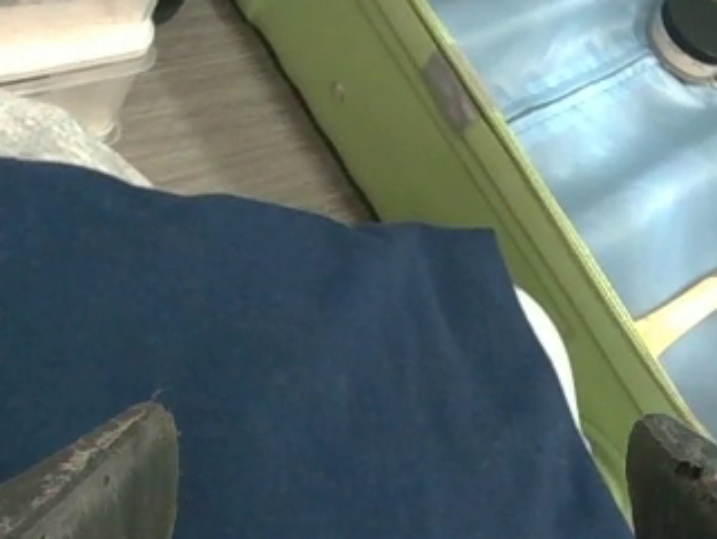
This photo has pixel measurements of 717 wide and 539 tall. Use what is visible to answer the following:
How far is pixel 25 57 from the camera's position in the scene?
1.149 feet

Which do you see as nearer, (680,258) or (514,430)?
(514,430)

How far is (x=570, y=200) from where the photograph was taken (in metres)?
0.54

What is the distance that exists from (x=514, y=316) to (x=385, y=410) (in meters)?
0.07

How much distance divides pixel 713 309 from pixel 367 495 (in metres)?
0.35

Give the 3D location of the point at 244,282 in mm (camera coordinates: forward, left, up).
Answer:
(269, 31, -4)

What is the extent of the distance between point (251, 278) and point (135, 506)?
5.82 inches

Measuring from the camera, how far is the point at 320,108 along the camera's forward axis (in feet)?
1.56

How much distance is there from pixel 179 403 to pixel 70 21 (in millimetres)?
175

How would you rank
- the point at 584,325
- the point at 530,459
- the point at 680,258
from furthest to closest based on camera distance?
the point at 680,258, the point at 584,325, the point at 530,459

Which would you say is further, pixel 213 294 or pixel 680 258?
pixel 680 258

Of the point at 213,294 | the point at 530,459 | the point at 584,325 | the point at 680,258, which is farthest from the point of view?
the point at 680,258

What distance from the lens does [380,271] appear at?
307 mm

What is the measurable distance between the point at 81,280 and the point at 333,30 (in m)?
0.23

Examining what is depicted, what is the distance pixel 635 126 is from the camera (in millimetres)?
603

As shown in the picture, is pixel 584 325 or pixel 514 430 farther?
pixel 584 325

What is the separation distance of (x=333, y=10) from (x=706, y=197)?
0.924ft

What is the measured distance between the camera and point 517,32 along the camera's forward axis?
0.57 m

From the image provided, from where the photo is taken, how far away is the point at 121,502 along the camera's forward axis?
4.77 inches

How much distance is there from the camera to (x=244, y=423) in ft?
0.83

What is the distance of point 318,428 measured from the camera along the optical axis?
0.27 m

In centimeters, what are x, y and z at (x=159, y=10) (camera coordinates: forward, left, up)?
(46.5, 9.2, 12.1)

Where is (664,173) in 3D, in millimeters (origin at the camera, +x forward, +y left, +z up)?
(579, -186, 58)
